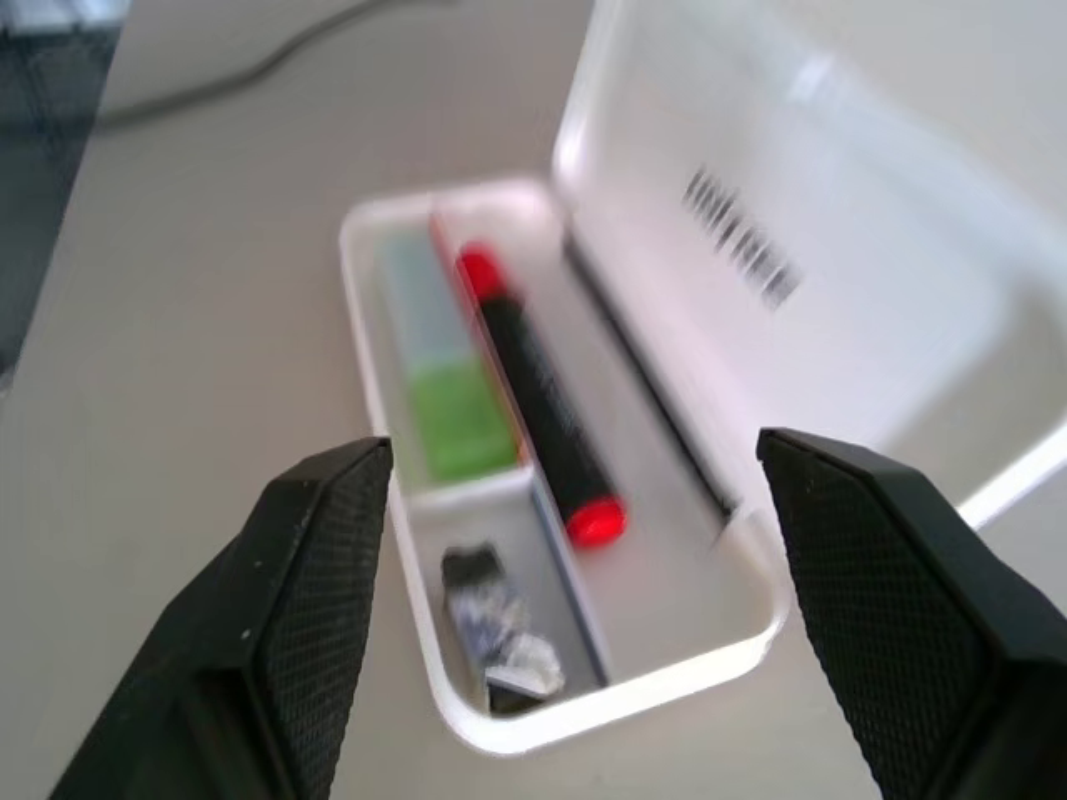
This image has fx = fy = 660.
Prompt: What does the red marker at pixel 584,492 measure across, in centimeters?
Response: 1.5 cm

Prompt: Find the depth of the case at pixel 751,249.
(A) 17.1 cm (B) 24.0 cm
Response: (A) 17.1 cm

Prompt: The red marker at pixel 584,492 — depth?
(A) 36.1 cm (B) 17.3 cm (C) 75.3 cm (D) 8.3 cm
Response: (B) 17.3 cm

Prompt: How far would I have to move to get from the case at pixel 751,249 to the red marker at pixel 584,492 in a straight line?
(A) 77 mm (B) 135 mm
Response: (A) 77 mm

